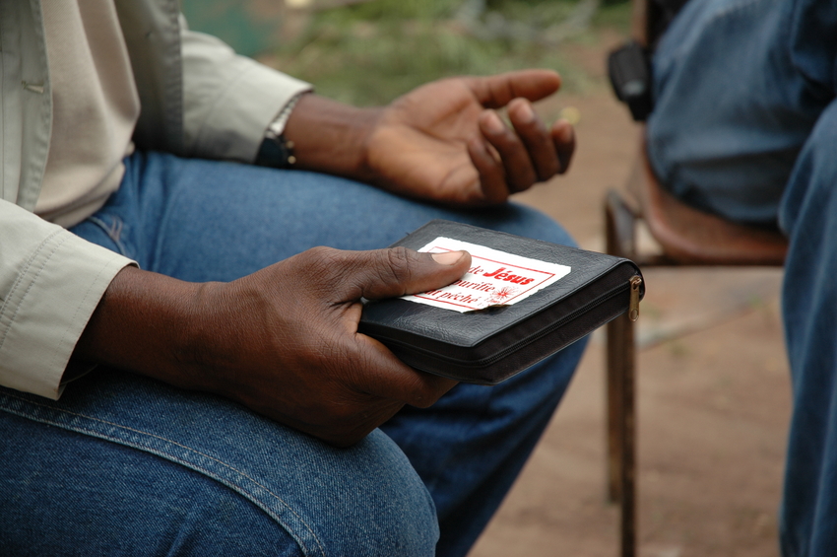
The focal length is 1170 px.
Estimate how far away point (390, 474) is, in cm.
63.8
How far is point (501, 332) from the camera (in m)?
0.57
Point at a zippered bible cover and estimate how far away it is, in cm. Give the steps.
Location: (501, 324)
Edges: (361, 332), (643, 283)
Apparent size = sqrt((643 - 361)^2 + (332 - 283)^2) = 286 px
True size: about 14.5 cm
Distance = focal length * true size / apparent size = 1170 * 14.5 / 286 = 59.3 cm
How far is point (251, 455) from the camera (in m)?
0.61
